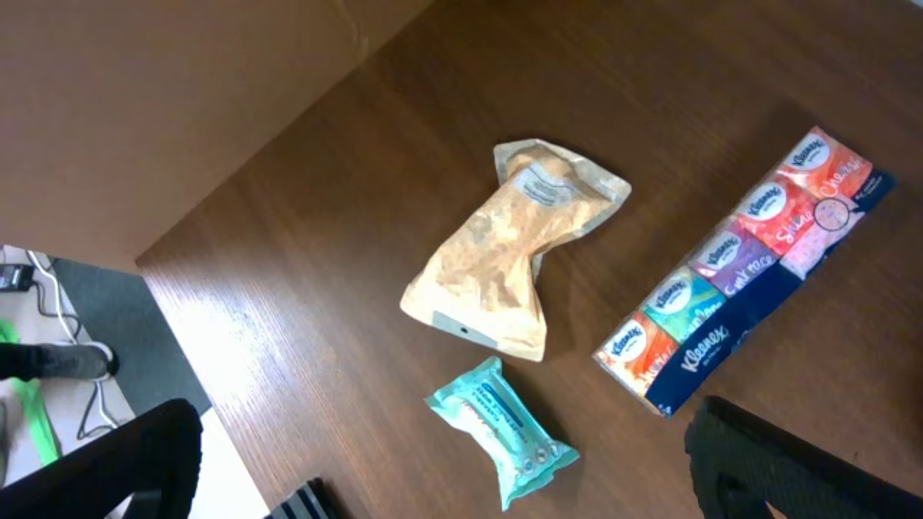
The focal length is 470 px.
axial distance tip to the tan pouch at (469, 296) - 31.6 centimeters
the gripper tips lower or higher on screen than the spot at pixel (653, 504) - higher
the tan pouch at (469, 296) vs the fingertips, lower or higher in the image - higher
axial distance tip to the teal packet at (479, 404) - 24.0 centimeters
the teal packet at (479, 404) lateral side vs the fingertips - right
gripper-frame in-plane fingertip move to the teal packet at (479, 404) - 1.5 centimeters right / 22.0 centimeters down
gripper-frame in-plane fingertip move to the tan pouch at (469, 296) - 0.6 centimeters right / 15.5 centimeters down
